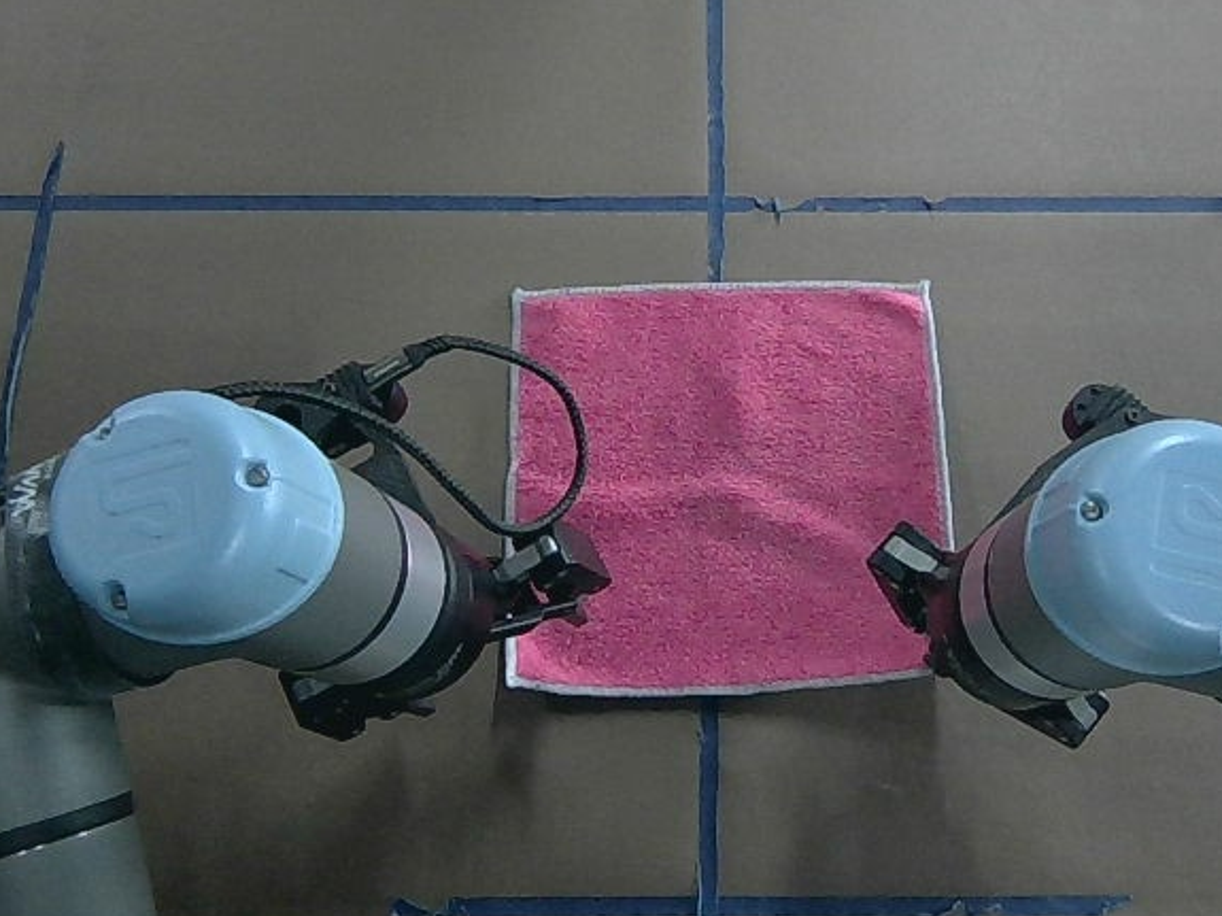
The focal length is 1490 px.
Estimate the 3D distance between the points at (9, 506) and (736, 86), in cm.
55.2
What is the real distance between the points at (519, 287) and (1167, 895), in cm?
48.7
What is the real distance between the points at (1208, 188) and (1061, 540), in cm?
50.9
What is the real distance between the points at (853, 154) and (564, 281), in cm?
19.4
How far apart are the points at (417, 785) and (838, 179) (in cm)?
42.4
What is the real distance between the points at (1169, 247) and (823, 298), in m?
0.212
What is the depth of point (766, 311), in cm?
87.0
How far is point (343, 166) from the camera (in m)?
0.901
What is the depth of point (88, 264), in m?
0.881
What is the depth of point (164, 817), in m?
0.767
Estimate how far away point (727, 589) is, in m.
0.812
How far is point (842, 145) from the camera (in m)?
0.917
